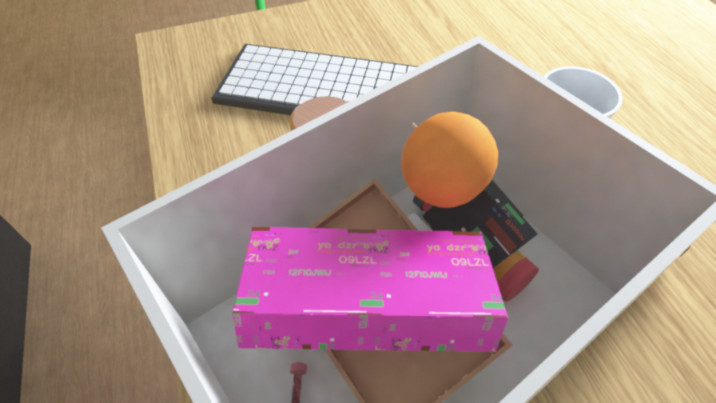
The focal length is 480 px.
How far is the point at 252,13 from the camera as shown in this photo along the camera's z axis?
2.659ft

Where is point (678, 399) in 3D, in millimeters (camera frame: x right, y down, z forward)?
(287, 177, 428)

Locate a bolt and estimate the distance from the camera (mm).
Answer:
(297,379), 427 mm

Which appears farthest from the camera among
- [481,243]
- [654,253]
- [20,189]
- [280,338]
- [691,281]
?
[20,189]

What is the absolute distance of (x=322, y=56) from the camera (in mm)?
710

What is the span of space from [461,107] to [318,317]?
0.315 m

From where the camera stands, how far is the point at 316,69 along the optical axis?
0.692 m

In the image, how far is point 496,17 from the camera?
801 mm

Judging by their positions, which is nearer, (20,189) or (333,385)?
(333,385)

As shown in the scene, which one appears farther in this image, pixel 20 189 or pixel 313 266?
pixel 20 189

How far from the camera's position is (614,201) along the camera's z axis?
0.432 m

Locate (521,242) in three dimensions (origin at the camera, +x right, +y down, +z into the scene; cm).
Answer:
(14.1, 3.6, 41.3)

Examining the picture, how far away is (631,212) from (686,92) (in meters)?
0.383

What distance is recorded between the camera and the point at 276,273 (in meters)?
0.341

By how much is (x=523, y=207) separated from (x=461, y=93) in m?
0.146

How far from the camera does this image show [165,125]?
0.646m

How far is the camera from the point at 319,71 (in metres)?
0.688

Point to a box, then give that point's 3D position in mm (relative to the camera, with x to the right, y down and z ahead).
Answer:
[367, 291], at (7, 62, 332)

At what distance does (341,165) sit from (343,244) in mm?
114
